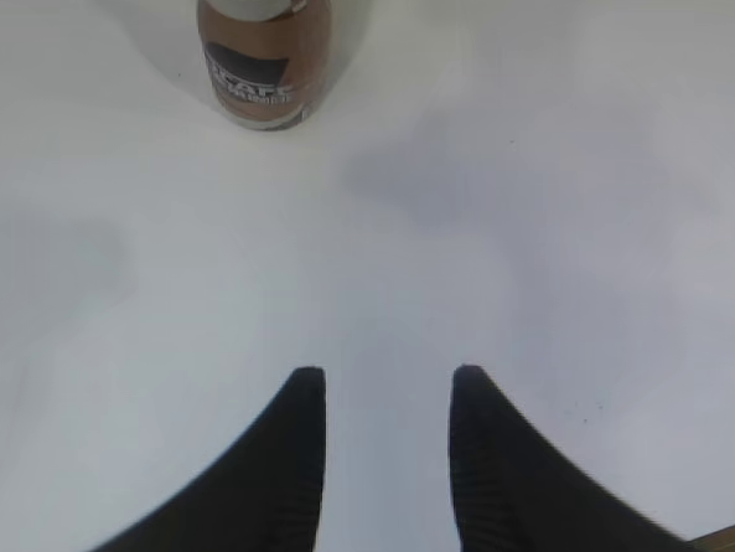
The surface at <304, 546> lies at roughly 9.8 centimeters from the camera.
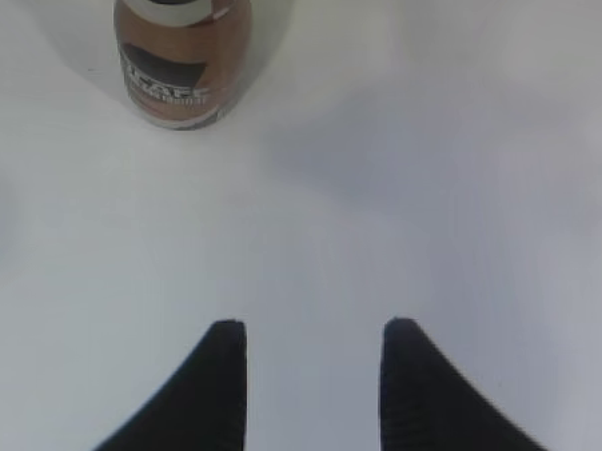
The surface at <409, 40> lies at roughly 37.5 centimeters from the camera.
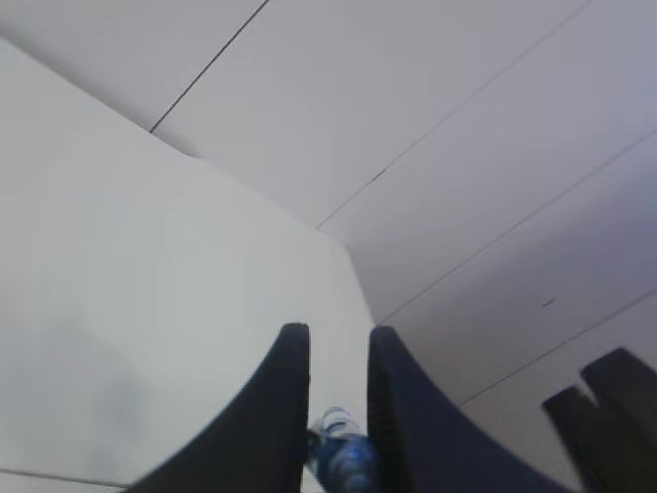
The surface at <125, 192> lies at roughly 73.0 centimeters from the camera.
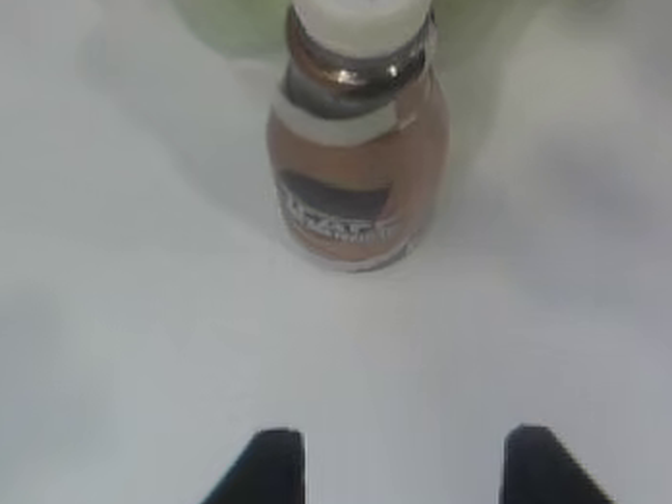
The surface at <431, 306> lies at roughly 35.9 centimeters from the camera.
